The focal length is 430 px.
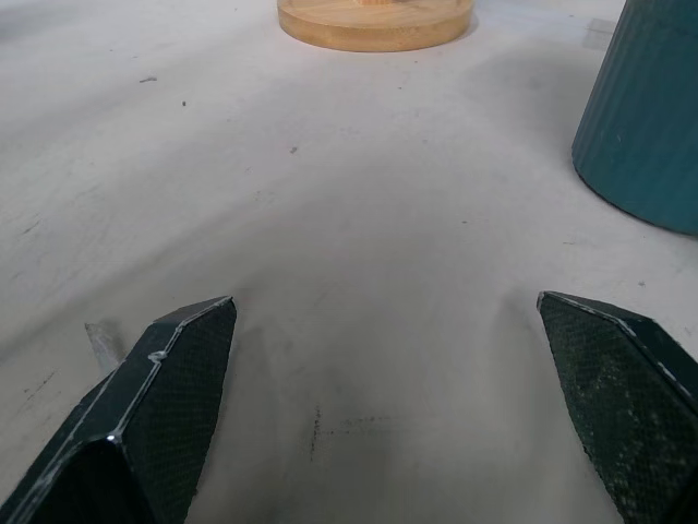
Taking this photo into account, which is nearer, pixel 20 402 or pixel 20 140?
pixel 20 402

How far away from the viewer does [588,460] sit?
85mm

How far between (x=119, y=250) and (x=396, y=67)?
6.37 inches

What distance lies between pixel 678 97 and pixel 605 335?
0.076 meters

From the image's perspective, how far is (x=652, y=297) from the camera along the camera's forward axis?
11.3 cm

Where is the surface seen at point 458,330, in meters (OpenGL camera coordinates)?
(0.029, -0.017, -0.107)

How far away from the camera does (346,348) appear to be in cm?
10.5

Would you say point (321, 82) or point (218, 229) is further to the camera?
point (321, 82)

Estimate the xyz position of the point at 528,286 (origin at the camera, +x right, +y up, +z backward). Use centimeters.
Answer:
(5.0, -0.7, -11.7)

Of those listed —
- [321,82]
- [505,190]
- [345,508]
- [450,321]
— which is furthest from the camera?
[321,82]

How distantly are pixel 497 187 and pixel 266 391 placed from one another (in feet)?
0.336

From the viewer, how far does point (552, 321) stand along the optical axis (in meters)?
0.094

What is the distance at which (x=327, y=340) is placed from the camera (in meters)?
0.107

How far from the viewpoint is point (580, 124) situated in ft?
0.496

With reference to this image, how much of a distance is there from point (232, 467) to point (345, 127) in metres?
0.135

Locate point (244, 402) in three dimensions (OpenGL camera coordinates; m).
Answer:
(-0.022, -0.032, -0.096)

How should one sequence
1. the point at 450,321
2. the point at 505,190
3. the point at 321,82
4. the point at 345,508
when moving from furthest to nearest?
the point at 321,82, the point at 505,190, the point at 450,321, the point at 345,508

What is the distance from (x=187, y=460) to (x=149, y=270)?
0.068 metres

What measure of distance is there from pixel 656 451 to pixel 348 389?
2.24 inches

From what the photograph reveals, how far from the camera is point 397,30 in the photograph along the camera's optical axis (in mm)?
228

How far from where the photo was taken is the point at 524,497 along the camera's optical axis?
81 mm

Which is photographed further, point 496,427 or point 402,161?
point 402,161

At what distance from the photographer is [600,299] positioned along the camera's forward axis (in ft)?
0.371
